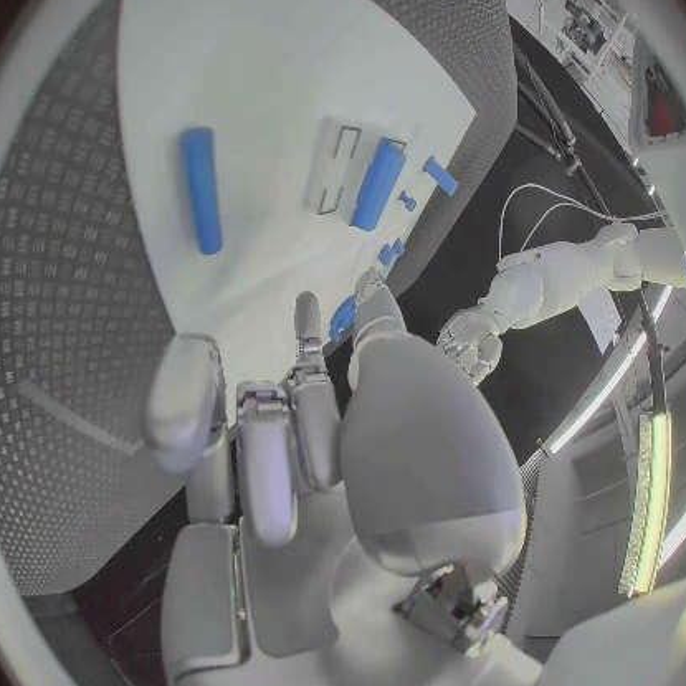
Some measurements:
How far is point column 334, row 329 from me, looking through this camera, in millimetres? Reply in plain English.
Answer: The camera sees point column 334, row 329 at a depth of 376 millimetres.
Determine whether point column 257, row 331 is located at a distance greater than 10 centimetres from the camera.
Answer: Yes
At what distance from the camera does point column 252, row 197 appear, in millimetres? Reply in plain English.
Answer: In camera coordinates, point column 252, row 197 has a depth of 118 millimetres.
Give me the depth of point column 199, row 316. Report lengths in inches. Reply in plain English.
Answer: The camera is separated from point column 199, row 316 by 5.7 inches.
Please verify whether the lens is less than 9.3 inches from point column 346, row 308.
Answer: No
